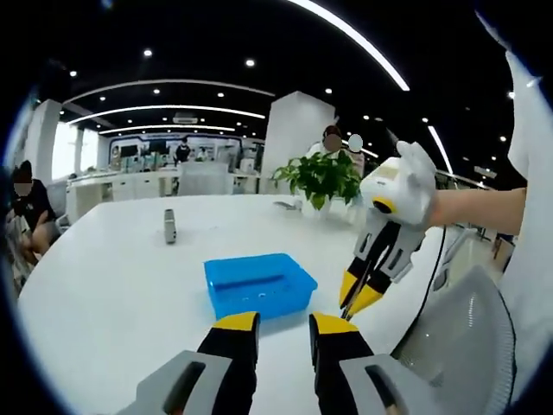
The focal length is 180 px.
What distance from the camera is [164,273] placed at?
0.311 metres

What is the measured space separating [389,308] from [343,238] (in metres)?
0.375

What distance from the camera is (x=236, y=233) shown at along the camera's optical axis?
575 mm

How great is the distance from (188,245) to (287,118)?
3132 millimetres

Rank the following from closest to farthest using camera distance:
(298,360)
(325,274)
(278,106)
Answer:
(298,360) < (325,274) < (278,106)

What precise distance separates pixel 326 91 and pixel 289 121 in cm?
99.8

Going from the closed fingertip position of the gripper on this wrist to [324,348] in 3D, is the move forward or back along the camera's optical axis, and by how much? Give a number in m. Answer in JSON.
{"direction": "back", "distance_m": 0.050}

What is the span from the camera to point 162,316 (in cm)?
21.0

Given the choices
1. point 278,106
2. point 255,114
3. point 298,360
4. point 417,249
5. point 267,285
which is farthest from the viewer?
point 255,114

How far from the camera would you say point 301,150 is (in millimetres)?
2965

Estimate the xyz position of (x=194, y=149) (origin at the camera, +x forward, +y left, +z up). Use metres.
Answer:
(4.175, 2.476, 2.013)

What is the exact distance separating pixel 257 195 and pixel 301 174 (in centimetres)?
54.0

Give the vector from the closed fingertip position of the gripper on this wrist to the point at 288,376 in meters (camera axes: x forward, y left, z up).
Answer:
(0.052, 0.002, -0.130)

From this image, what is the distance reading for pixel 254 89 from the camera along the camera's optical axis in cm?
295.8

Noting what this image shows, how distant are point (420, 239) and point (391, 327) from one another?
196 millimetres

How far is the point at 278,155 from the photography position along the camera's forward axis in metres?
3.160

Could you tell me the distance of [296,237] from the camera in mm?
612

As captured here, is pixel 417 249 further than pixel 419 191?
Yes

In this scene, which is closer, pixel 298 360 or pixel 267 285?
pixel 298 360

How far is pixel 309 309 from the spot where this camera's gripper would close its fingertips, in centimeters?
20.5

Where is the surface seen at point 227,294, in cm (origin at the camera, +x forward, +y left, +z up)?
(29.8, 10.6, -12.6)

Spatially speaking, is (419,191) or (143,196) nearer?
(419,191)

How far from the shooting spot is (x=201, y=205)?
0.833m

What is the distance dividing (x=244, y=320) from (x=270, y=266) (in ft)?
0.898

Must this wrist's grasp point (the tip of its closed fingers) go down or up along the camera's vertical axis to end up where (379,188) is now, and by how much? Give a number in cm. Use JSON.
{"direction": "up", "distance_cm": 9.1}

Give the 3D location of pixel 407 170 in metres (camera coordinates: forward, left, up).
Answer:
(0.137, -0.111, 0.049)

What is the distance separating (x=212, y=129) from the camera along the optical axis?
421.1cm
